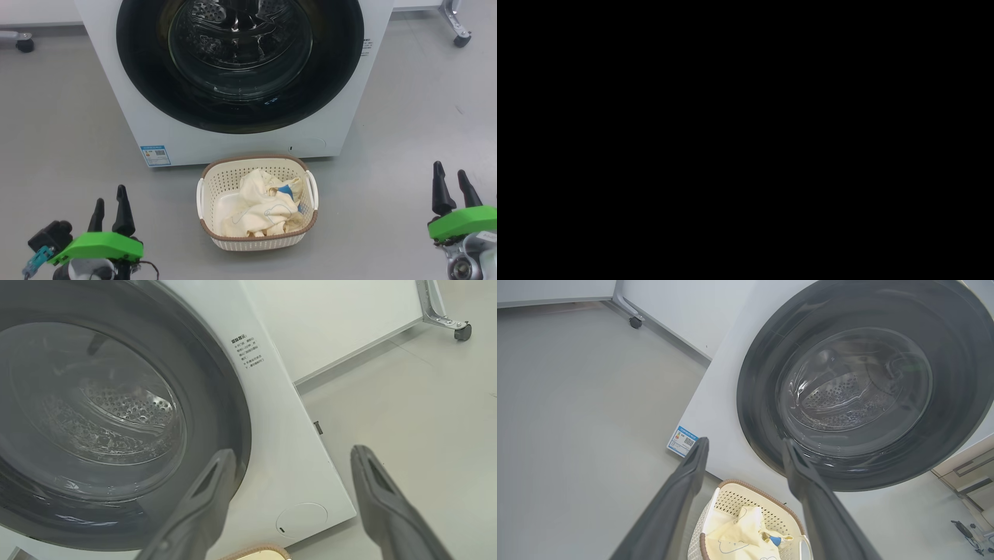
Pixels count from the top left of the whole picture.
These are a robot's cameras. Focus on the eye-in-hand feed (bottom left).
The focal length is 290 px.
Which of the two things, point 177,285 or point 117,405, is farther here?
point 117,405

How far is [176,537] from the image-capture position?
0.075 metres

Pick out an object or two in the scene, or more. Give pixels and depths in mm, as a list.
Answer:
- door (223, 401): 390 mm

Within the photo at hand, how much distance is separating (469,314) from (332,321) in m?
0.537

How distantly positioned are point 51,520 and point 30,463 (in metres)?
0.093

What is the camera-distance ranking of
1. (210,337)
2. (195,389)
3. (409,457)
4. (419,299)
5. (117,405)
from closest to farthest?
(210,337)
(195,389)
(117,405)
(409,457)
(419,299)

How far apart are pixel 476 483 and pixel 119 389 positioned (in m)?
0.653

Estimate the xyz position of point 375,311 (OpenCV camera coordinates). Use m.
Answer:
(0.446, -0.385, 0.986)

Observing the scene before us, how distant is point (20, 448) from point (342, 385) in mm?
898

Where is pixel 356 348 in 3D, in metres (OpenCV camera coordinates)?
(0.397, -0.266, 1.043)

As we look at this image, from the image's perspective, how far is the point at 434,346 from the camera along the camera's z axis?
3.072 feet

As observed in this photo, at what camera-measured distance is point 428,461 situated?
2.001ft

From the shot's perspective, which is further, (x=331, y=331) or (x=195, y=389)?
(x=331, y=331)

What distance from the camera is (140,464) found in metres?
0.526

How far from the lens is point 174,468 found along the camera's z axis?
498mm

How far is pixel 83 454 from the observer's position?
0.516 metres

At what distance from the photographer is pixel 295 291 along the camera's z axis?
937 mm

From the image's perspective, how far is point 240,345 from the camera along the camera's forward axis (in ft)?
1.267
